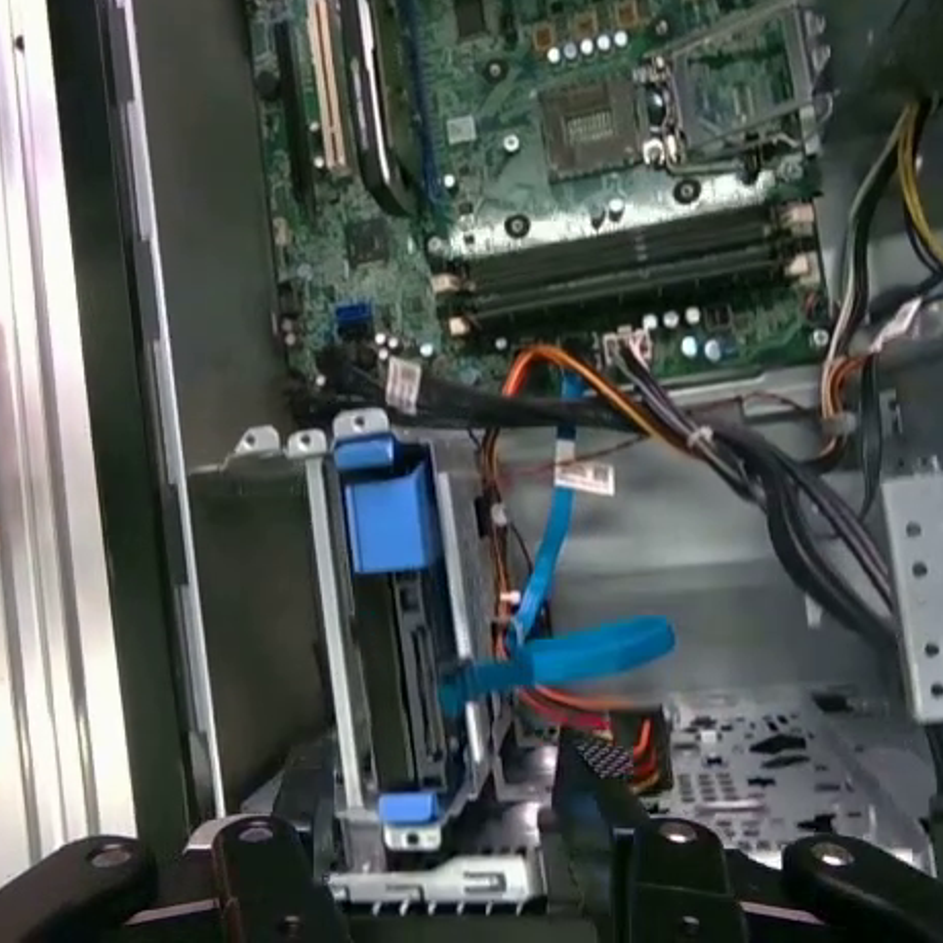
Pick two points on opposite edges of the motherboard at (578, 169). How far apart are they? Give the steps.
Real size ≈ 25.2 cm
Endpoints: (267, 173), (812, 167)
Apparent size = √((812 - 267)² + (173 - 167)²) = 545 px
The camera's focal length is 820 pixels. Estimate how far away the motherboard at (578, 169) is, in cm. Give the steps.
Distance from the camera = focal length · real size / apparent size = 820 · 25.2 / 545 = 37.9 cm
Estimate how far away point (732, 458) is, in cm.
29.7
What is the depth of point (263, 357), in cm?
36.3
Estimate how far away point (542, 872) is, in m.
0.221
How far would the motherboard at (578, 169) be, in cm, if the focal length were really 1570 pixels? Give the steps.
Distance from the camera = focal length · real size / apparent size = 1570 · 25.2 / 545 = 72.6 cm
